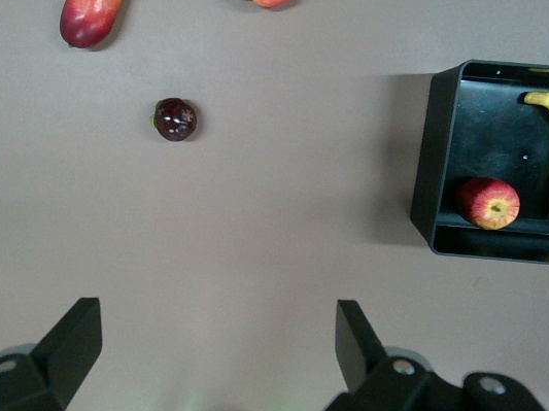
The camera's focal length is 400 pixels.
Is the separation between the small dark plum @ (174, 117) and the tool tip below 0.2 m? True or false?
false
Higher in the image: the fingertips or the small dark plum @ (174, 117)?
the small dark plum @ (174, 117)
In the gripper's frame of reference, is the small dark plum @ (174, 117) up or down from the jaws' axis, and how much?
up by 0.098 m
